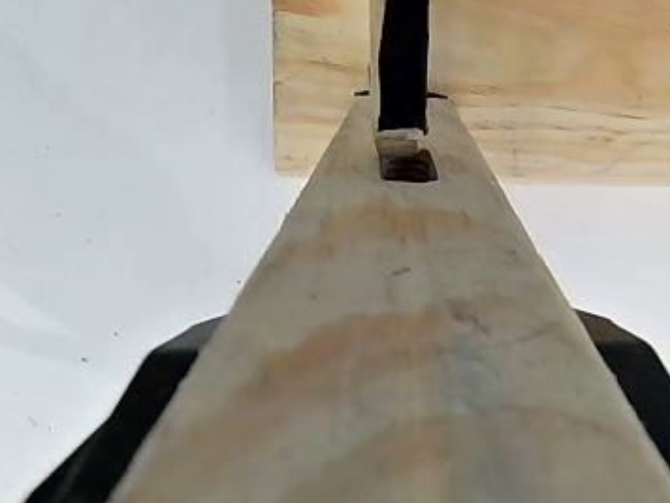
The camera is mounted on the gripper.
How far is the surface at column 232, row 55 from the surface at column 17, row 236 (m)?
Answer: About 0.117 meters.
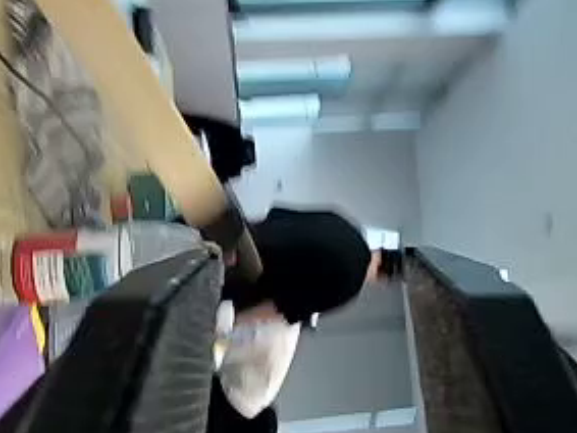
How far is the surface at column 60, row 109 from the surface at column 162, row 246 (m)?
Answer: About 0.268 meters.
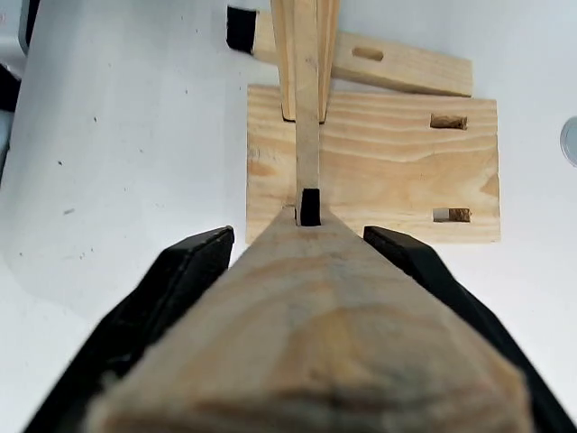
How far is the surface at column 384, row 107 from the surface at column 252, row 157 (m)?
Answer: About 0.094 meters.
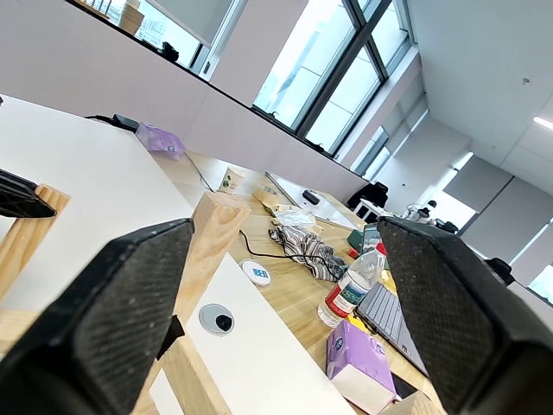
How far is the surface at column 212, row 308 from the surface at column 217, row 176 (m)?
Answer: About 0.714 meters.
